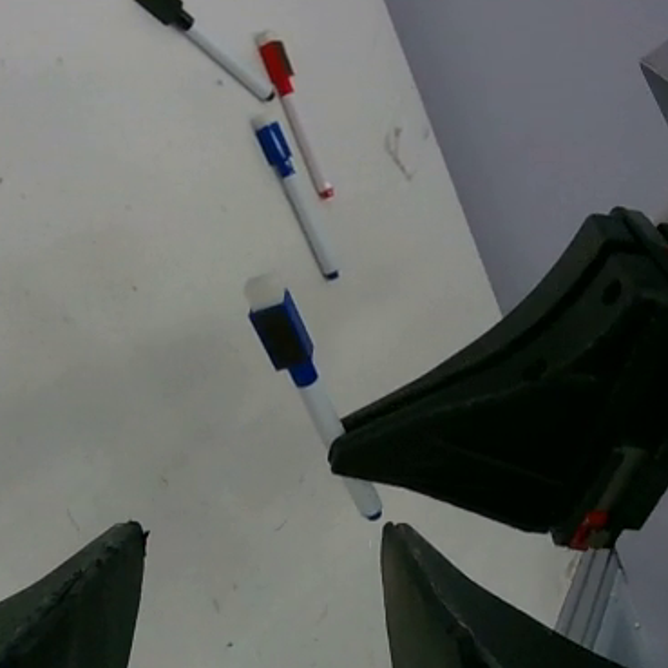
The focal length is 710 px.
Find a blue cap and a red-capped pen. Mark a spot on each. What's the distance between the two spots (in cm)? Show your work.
Blue cap: pixel (272, 140), depth ≈ 43.4 cm
Red-capped pen: pixel (272, 49), depth ≈ 45.2 cm
Difference in the image plane ≈ 6.6 cm
Depth difference = 45.2 - 43.4 = 1.8 cm
Total distance = √(difference in the image plane² + depth difference²) = √(6.6² + 1.8²) = 6.8 cm
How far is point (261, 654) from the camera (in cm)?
35.7
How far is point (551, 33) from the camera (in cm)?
60.8
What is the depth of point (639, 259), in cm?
20.8
